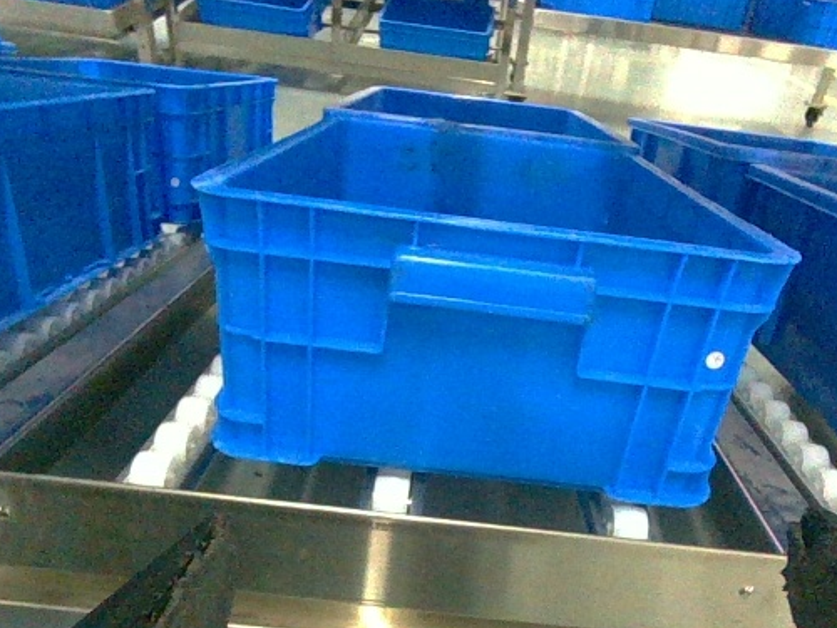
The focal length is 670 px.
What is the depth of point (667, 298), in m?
0.35
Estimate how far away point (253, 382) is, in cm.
38.8
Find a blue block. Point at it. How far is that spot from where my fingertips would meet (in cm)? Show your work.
Where the fingertips would meet: pixel (504, 551), depth ≈ 10.1 cm
Blue block: pixel (431, 314), depth ≈ 35.8 cm
Ahead = object depth − fingertip depth = 35.8 − 10.1 = 25.7 cm
Right of the fingertips ≈ -1.6 cm
Down from the fingertips ≈ -6.8 cm
Total distance = √(ahead² + right² + down²) = √(25.7² + (-1.6)² + (-6.8)²) = 26.6 cm
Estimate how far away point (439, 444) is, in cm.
40.2
